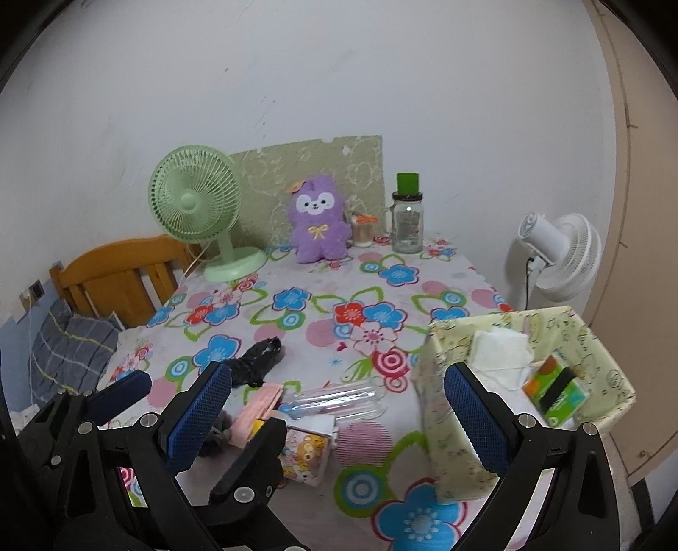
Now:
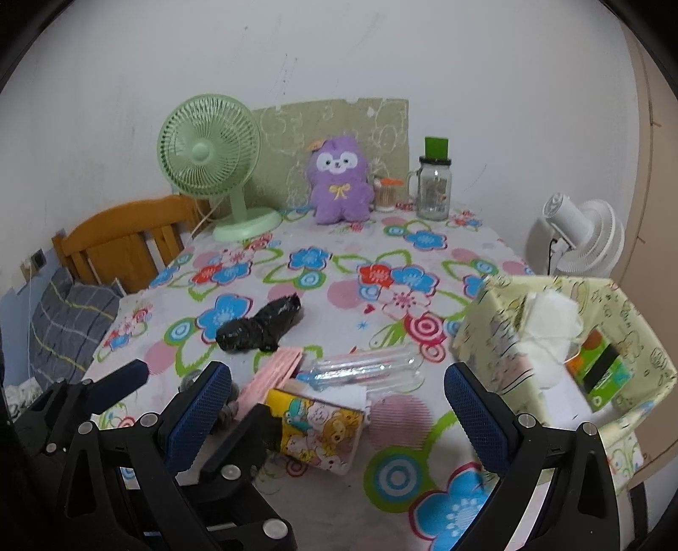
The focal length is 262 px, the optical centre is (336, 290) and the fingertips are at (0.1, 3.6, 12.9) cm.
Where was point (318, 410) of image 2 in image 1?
[293, 436]
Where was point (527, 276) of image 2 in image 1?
[476, 315]
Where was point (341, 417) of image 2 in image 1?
[311, 441]
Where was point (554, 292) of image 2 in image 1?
[500, 329]
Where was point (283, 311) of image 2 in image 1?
[266, 352]
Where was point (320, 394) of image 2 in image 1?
[297, 422]
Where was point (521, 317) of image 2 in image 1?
[469, 353]
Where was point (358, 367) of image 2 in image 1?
[329, 399]
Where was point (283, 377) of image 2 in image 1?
[267, 409]
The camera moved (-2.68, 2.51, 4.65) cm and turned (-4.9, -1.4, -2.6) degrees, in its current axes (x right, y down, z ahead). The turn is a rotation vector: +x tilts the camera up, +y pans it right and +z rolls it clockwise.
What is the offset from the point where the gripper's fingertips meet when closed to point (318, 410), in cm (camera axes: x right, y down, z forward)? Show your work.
Same point in image 1: (293, 436)
Lens distortion: too large to triangulate
Depth ~ 17.3 cm
Right of the camera ~ -1.3 cm
Down from the camera ~ 8.6 cm
Offset = (right, down, depth) - fingertips = (-1.3, 8.6, 17.3) - (0.1, 3.6, 12.9) = (-1.4, 5.0, 4.4) cm
Between the fingers? no
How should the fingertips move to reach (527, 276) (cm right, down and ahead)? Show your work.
Same point in image 1: (476, 315)
Lens distortion: too large to triangulate
Depth ~ 18.6 cm
Right of the camera ~ 16.8 cm
Down from the camera ~ -1.2 cm
Offset = (right, down, depth) - fingertips = (16.8, -1.2, 18.6) - (0.1, 3.6, 12.9) = (16.7, -4.8, 5.7) cm
Between the fingers? no
